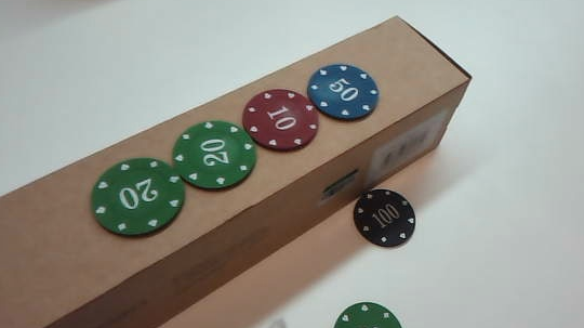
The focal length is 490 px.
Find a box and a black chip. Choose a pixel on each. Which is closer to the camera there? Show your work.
Box: at (68, 289), depth ~ 19.3 cm
Black chip: at (383, 215), depth ~ 30.3 cm
Comparison: 19.3 < 30.3
Closer: box
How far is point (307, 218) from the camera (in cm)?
27.7
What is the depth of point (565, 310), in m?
0.286
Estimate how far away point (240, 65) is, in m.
0.358
